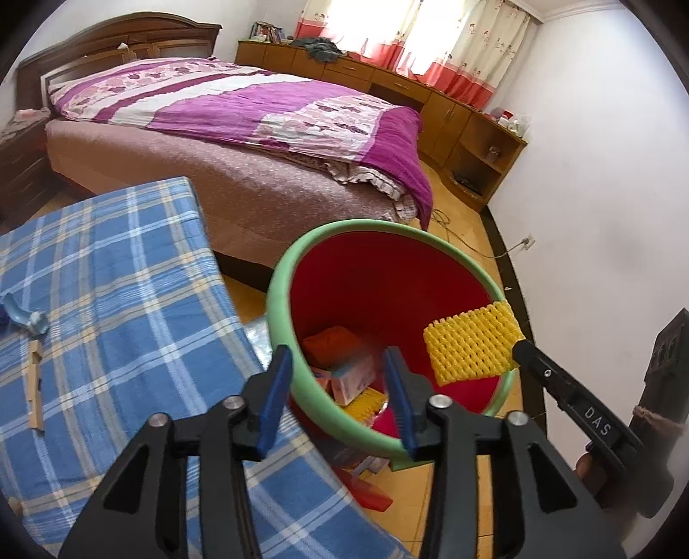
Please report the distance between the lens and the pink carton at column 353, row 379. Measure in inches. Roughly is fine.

About 15 in.

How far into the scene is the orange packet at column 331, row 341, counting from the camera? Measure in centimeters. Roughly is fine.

Approximately 40 cm.

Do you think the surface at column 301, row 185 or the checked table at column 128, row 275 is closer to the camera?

the checked table at column 128, row 275

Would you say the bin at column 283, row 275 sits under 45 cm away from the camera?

Yes

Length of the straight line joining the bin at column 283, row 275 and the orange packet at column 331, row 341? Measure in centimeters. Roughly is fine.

Approximately 23 cm.

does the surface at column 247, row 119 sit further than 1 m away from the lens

No

